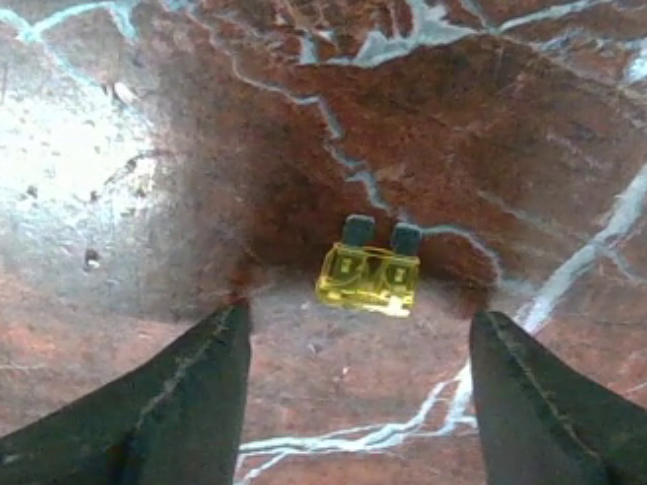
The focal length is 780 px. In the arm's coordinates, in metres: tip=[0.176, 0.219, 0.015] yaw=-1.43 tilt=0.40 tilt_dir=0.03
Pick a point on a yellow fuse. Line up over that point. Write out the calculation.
Yellow fuse: at (361, 278)
Spot straight below the gripper: (334, 312)
Error right in the picture: about 0.006 m
Error up in the picture: about 0.010 m
Picture right, in the arm's axes = (cos(yaw), sin(yaw)) = (cos(-1.43), sin(-1.43)) = (0.140, -0.990)
Picture up, in the arm's axes = (-sin(yaw), cos(yaw)) = (0.990, 0.140)
Move = error right * picture right + error up * picture up = 0.006 * (0.140, -0.990) + 0.010 * (0.990, 0.140) = (0.011, -0.005) m
Target = tip + move = (0.176, 0.219) + (0.011, -0.005) = (0.187, 0.214) m
Distance to move = sqrt(0.011^2 + (-0.005)^2) = 0.012 m
Lined up to begin with (within 0.02 m)? 0.012 < 0.02, so yes
